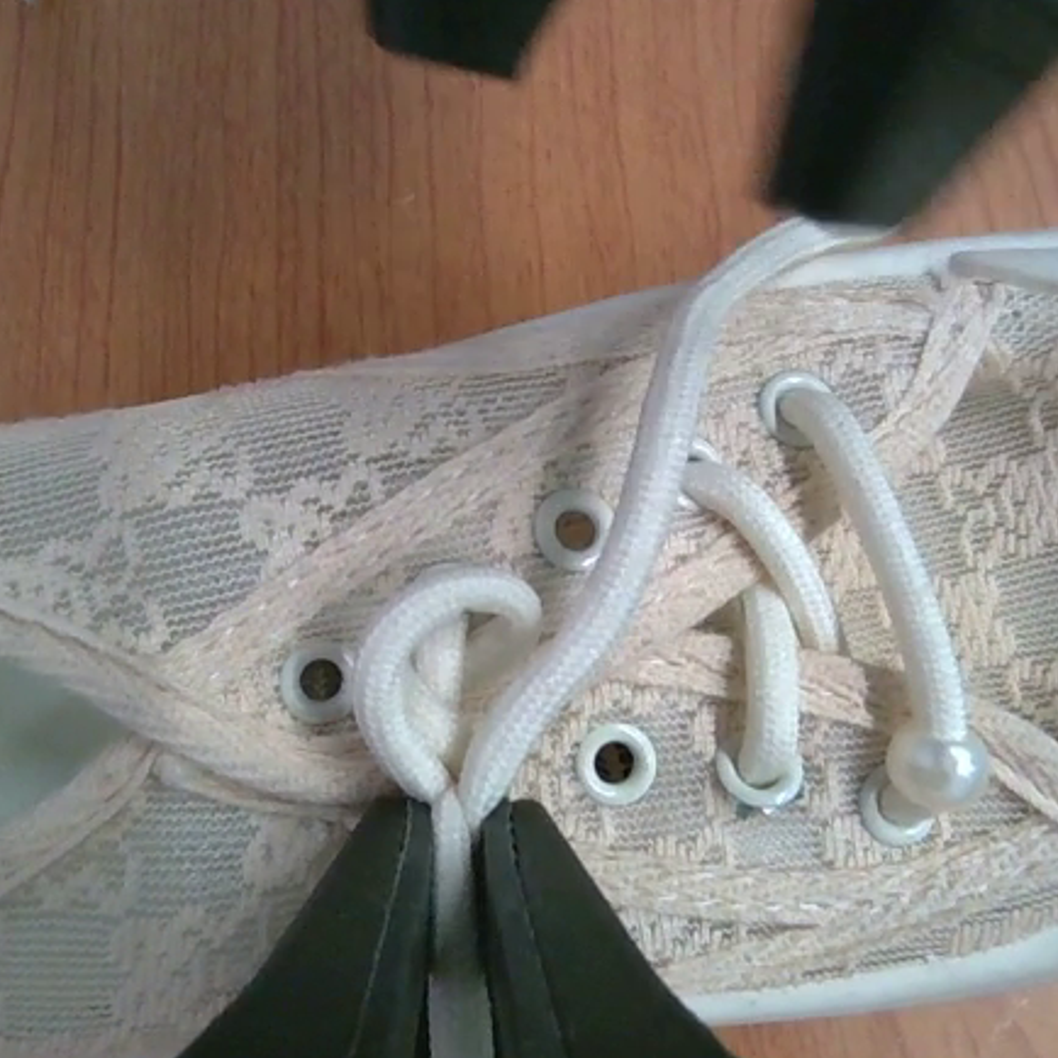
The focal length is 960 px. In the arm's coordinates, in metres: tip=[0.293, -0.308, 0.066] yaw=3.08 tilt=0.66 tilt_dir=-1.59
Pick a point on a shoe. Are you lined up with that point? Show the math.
Shoe: pixel (866, 527)
Spot straight below the gripper: (461, 858)
Offset right in the picture ≈ 0.042 m
Offset up in the picture ≈ 0.034 m
Picture right, in the arm's axes = (cos(yaw), sin(yaw)) = (cos(3.08), sin(3.08)) = (-0.998, 0.062)
Picture up, in the arm's axes = (-sin(yaw), cos(yaw)) = (-0.062, -0.998)
Move = offset right × picture right + offset up × picture up = 0.042 × (-0.998, 0.062) + 0.034 × (-0.062, -0.998) = (-0.044, -0.031) m
Target = tip + move = (0.293, -0.308) + (-0.044, -0.031) = (0.249, -0.339) m
Length of the move = √((-0.044)² + (-0.031)²) = 0.054 m
Lined up (within 0.02 m)? 0.054 ≥ 0.02, so no
